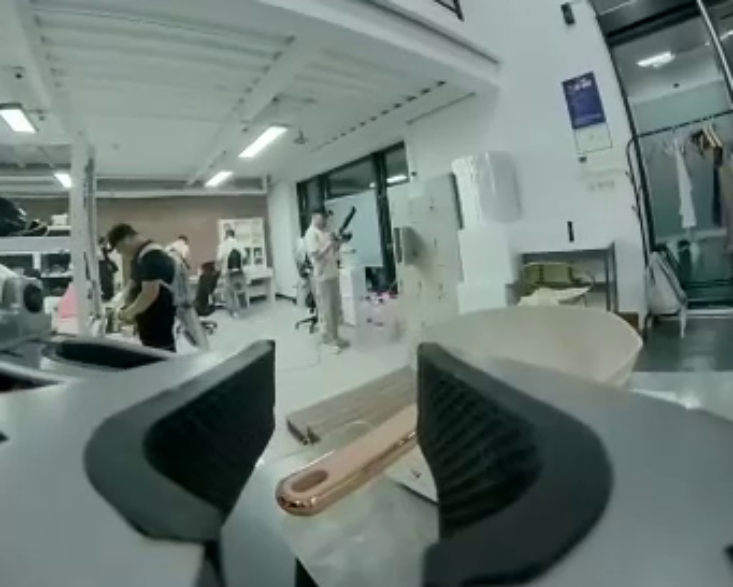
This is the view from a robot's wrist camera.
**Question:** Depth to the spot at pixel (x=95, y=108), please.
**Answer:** roughly 2217mm

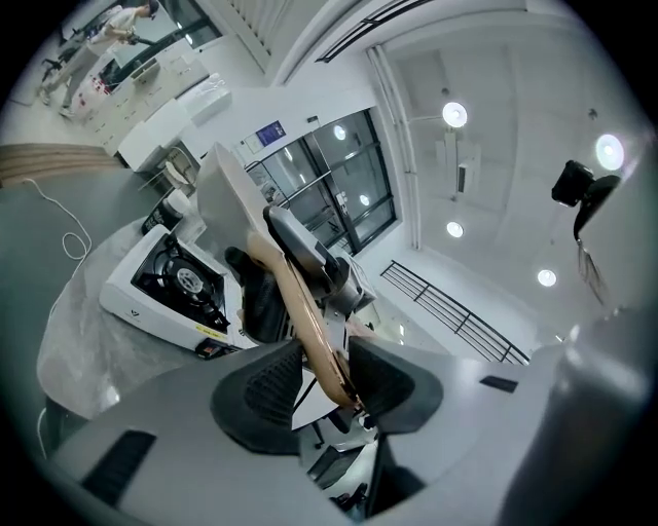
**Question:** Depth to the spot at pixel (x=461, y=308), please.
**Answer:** roughly 3226mm

